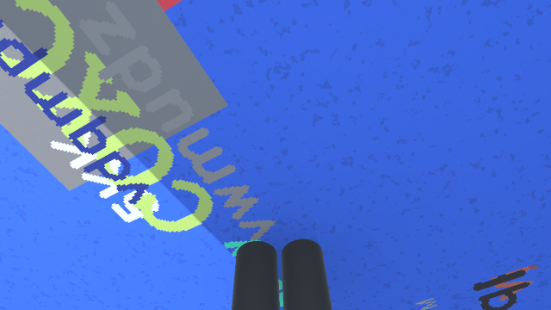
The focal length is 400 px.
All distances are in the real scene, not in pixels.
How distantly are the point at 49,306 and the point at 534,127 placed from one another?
4.57 inches

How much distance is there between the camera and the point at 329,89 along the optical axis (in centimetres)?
6.9

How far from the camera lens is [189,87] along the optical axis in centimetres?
6.9

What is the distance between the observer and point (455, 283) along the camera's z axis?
0.309 ft

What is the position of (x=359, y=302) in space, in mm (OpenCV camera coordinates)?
(21, 36, 98)

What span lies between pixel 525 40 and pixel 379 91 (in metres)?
0.02

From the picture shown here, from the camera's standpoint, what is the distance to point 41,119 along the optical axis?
73mm

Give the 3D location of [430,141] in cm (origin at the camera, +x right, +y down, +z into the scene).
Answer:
(2.9, -0.2, 7.4)

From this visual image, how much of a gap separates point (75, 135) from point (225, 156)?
2.8cm

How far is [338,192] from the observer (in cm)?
8.1

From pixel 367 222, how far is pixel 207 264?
3.7 cm

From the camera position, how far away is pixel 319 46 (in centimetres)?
6.6

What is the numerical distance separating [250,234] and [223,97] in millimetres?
32

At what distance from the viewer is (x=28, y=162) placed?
7.8 cm

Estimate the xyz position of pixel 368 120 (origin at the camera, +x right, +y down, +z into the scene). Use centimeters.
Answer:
(1.7, -0.6, 7.2)

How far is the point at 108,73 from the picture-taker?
0.07 meters

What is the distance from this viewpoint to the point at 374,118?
2.84 inches
